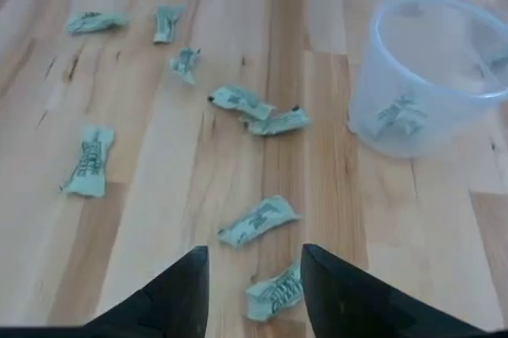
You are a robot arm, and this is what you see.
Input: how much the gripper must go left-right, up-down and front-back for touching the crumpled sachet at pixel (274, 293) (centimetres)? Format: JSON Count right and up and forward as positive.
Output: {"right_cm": 1.9, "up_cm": -7.4, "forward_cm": 8.9}
